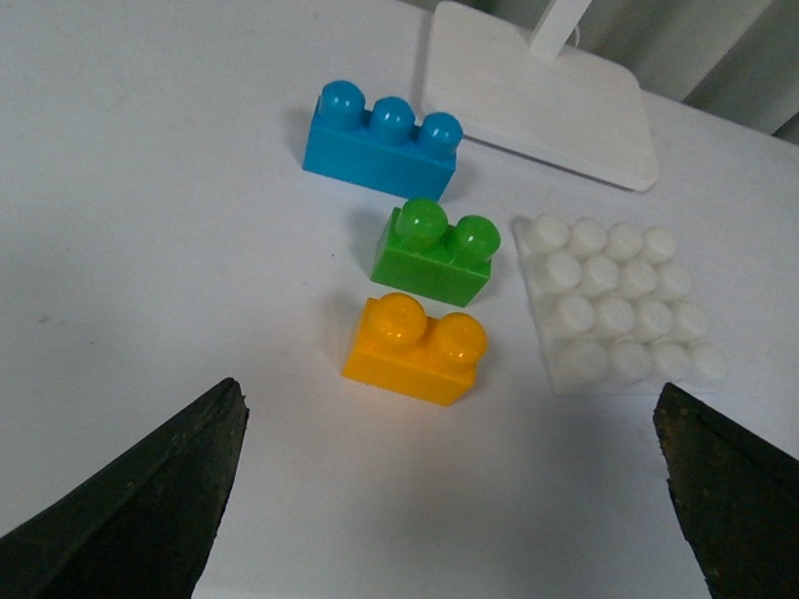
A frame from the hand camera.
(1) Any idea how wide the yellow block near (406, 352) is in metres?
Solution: 0.060
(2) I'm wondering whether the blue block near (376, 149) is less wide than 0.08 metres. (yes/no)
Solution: Yes.
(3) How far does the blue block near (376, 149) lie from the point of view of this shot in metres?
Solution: 0.311
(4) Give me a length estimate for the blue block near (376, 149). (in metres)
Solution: 0.093
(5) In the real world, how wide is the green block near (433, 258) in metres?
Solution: 0.064
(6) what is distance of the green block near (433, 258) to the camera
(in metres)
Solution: 0.280
